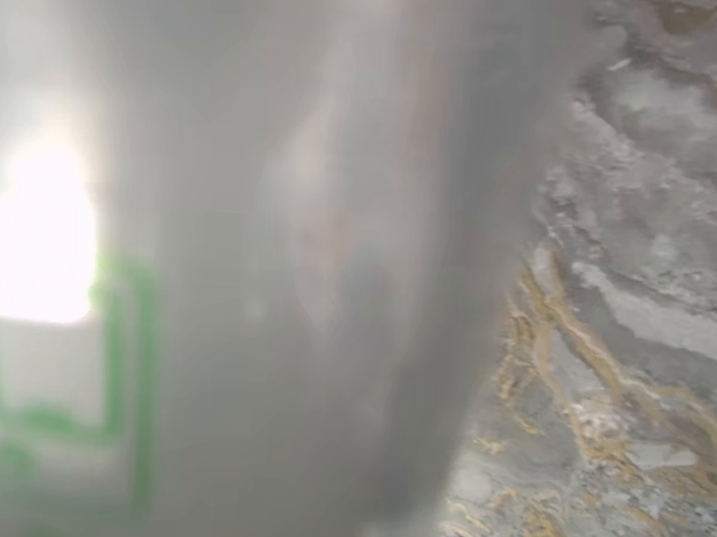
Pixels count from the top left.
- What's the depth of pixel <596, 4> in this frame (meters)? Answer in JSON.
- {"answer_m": 0.186}
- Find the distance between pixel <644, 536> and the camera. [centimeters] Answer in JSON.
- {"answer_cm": 22.3}
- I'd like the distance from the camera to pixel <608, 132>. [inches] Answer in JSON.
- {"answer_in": 7.6}
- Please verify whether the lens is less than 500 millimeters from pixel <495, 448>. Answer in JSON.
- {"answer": true}
